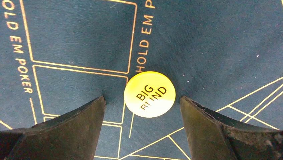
[request] In this image, is the round yellow disc at pixel (149,94) narrower than 10 cm? Return a boolean.
[reply] True
